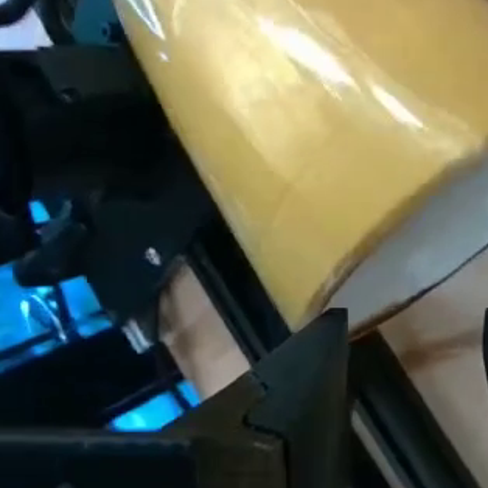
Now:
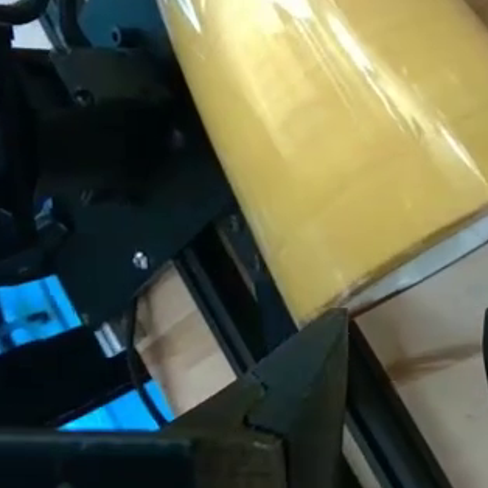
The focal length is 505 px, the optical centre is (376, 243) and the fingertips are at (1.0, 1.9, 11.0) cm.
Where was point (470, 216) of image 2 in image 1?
[441, 181]
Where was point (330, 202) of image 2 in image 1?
[294, 185]
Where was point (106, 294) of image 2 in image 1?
[128, 291]
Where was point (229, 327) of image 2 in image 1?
[241, 320]
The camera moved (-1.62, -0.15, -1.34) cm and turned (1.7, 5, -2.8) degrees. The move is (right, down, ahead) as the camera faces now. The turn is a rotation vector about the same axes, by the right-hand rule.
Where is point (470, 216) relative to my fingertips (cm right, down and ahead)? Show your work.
Match in image 1: (441, 181)
Lens distortion: small
Corrected for the turn = (441, 181) rotated by (-1.7, -5, 2.8) degrees = (399, 199)
Shift in x = 399 - 470 = -71 px
Pixels from centre = 399 - 376 = 23 px
Depth = (focal length * move right - pixels from centre * move ahead) / shift = (505 * (-1.62) - 23 * (-1.34)) / (-71) = (-818.1 - (-30.82)) / (-71) = -787.28 / (-71) = 11.1 cm
Right of the camera = (x - centre x) * depth / focal length = (470 - 376) * 11.1 / 505 = 2.1 cm
Down from the camera = (y - centre y) * depth / focal length = (216 - 243) * 11.1 / 505 = -0.6 cm
From the fingertips = (right, down, depth) - fingertips = (2.1, -0.6, 11.1) - (1.0, 1.9, 11.0) = (1.1, -2.5, 0.1) cm
Between the fingers? no
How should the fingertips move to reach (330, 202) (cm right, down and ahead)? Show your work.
Match in image 1: (294, 185)
Lens distortion: small
Corrected for the turn = (294, 185) rotated by (-1.7, -5, 2.8) degrees = (251, 194)
Shift in x = 251 - 330 = -79 px
Pixels from centre = 251 - 376 = -125 px
Depth = (focal length * move right - pixels from centre * move ahead) / shift = (505 * (-1.62) - (-125) * (-1.34)) / (-79) = (-818.1 - 167.5) / (-79) = -985.6 / (-79) = 12.5 cm
Right of the camera = (x - centre x) * depth / focal length = (330 - 376) * 12.5 / 505 = -1.1 cm
Down from the camera = (y - centre y) * depth / focal length = (202 - 243) * 12.5 / 505 = -1.0 cm
From the fingertips = (right, down, depth) - fingertips = (-1.1, -1.0, 12.5) - (1.0, 1.9, 11.0) = (-2.1, -2.9, 1.5) cm
Between the fingers? no
